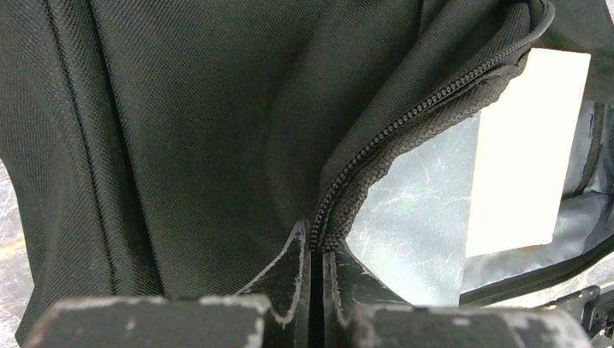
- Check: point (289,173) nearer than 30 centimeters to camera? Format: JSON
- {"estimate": true}
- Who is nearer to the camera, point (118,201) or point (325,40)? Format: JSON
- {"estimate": "point (118,201)"}
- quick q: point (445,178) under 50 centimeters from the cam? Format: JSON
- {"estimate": true}
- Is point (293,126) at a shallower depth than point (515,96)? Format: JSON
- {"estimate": true}
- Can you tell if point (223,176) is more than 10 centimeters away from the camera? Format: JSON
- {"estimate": true}
